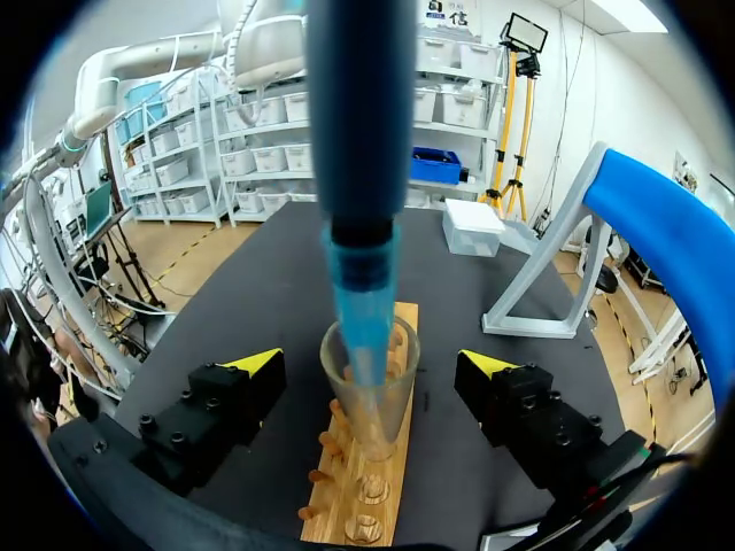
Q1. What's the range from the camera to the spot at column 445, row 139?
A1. roughly 1.89 metres

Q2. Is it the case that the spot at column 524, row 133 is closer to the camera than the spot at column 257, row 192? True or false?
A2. true

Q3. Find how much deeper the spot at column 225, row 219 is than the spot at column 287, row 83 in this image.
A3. roughly 0.70 metres

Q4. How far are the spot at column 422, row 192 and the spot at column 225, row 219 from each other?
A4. roughly 2.12 metres

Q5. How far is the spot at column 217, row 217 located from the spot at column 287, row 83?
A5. roughly 1.55 metres

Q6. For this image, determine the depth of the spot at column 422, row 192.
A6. roughly 1.97 metres

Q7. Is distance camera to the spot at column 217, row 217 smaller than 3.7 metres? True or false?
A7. true

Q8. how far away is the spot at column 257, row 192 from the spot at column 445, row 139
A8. roughly 1.78 metres

